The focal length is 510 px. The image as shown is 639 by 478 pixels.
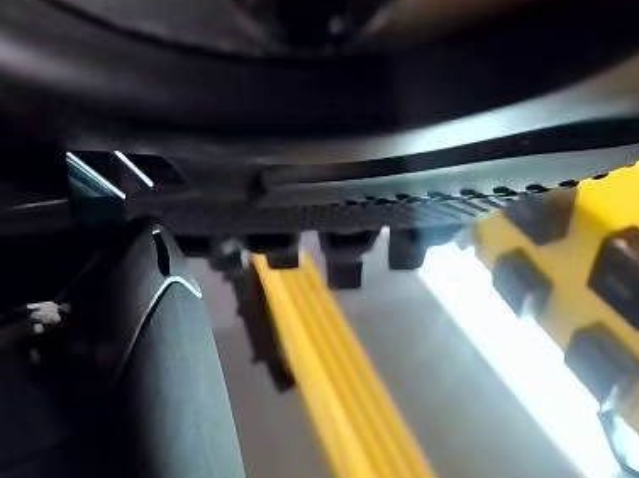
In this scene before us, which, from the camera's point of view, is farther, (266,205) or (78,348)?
(266,205)

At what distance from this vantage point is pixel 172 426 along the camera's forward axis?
0.061 meters

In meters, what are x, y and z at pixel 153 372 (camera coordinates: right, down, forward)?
(-0.020, 0.016, 0.060)

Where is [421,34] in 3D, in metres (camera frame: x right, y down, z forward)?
(0.010, -0.021, 0.060)

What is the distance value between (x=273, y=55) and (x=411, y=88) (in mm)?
16

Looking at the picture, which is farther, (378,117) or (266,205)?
(266,205)

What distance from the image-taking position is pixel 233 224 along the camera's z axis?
100mm

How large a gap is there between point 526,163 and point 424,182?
14 millimetres

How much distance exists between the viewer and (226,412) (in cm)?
8.3

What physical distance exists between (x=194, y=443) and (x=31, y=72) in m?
0.049

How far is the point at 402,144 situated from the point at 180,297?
3.7 centimetres

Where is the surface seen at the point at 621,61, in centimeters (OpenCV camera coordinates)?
(3.2, -1.9, 6.3)

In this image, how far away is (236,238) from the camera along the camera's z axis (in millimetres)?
112

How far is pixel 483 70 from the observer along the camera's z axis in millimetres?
62

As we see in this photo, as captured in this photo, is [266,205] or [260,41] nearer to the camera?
[260,41]

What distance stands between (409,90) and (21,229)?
49 mm

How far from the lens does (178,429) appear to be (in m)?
0.063

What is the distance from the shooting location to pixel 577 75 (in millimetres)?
63

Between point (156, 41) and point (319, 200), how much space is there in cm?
4.0

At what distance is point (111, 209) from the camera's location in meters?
0.070

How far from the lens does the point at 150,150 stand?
63mm
